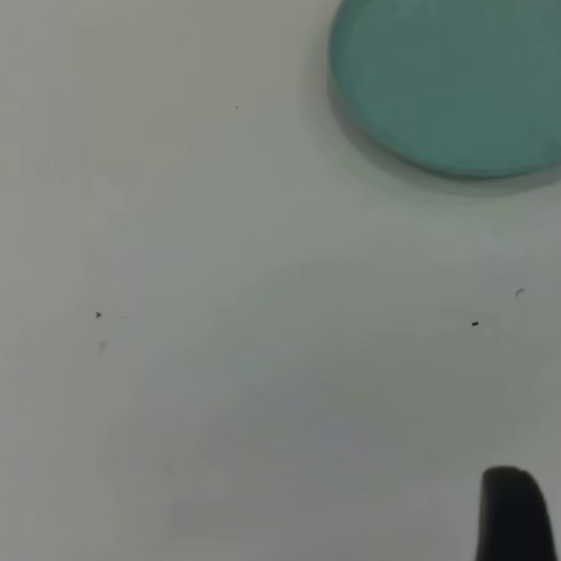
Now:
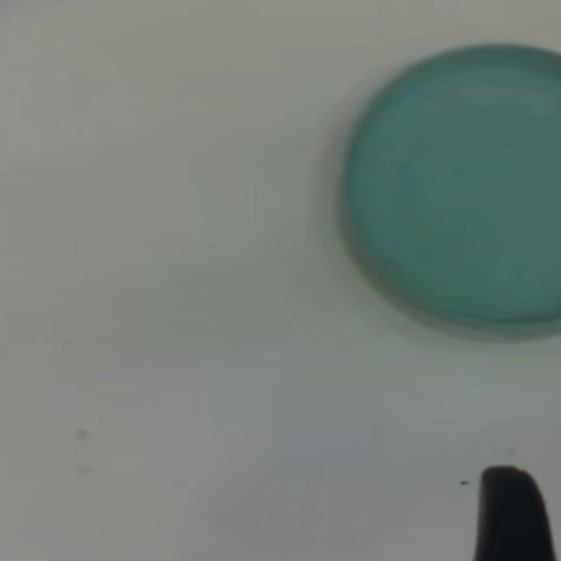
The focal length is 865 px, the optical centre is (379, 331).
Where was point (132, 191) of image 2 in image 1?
[141, 99]
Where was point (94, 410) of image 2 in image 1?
[114, 288]
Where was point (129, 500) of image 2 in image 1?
[152, 363]
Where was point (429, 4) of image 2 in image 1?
out of view
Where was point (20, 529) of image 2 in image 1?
[49, 397]
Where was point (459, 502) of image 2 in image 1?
[477, 335]
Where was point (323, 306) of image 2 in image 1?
[328, 177]
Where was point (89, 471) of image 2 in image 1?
[113, 340]
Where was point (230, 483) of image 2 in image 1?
[248, 340]
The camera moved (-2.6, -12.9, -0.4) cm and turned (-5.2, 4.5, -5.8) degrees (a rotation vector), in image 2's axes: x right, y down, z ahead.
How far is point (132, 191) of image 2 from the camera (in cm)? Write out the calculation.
In image 1: (141, 99)
Lens distortion: small
With the camera's turn undone = (141, 99) rotated by (5.2, -4.5, 5.8) degrees = (88, -22)
Parallax in y = -22 - 191 = -213 px
Pixels from centre = -22 - 331 = -353 px
Depth = (focal length × move down - pixels from centre × move ahead) / parallax = (865 × (-12.9) - (-353) × (-0.4)) / (-213) = (-11158.5 - 141.2) / (-213) = -11299.7 / (-213) = 53.1 cm
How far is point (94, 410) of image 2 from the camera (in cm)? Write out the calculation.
In image 1: (114, 288)
Lens distortion: small
With the camera's turn undone = (114, 288) rotated by (5.2, -4.5, 5.8) degrees = (45, 175)
Parallax in y = 175 - 410 = -235 px
Pixels from centre = 175 - 331 = -156 px
Depth = (focal length × move down - pixels from centre × move ahead) / parallax = (865 × (-12.9) - (-156) × (-0.4)) / (-235) = (-11158.5 - 62.4) / (-235) = -11220.9 / (-235) = 47.7 cm
